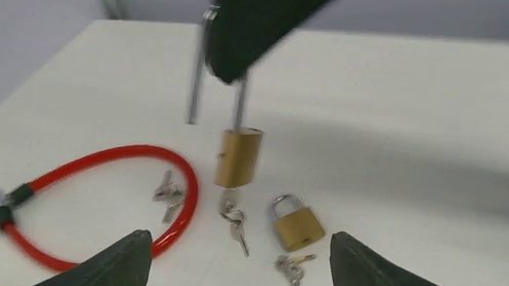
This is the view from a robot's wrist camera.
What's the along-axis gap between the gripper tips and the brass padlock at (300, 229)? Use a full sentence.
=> To be level with the brass padlock at (300, 229), the gripper must still advance 11.7 cm.
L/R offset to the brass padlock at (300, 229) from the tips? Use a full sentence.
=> The left-right offset of the brass padlock at (300, 229) with respect to the end effector is 4.9 cm right.
